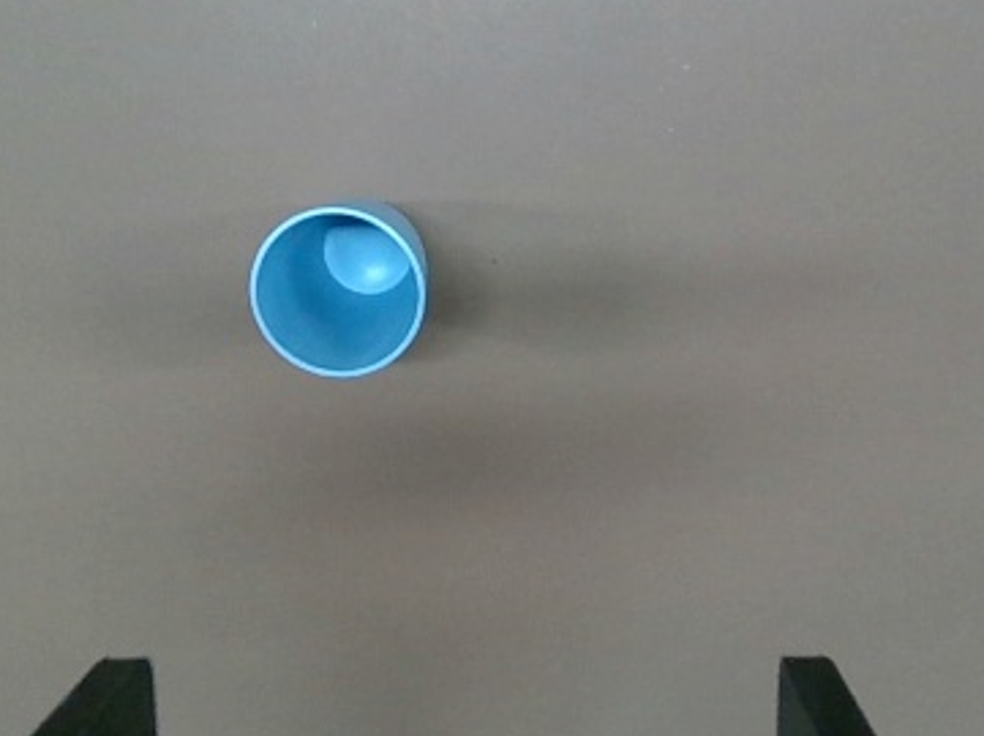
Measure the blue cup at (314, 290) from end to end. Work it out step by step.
Actual span ≈ 9.1 cm
Edges: (252, 290), (426, 290)
Span in pixels = 426 - 252 = 174 px
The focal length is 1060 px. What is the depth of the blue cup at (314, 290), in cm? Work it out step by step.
Depth = focal length · actual span / span in pixels = 1060 · 9.1 / 174 = 55.4 cm
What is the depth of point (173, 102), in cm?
55.4
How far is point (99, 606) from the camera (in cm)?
62.7
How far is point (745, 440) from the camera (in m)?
0.612
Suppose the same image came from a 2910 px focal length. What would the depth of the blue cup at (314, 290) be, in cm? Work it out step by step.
Depth = focal length · actual span / span in pixels = 2910 · 9.1 / 174 = 152.2 cm
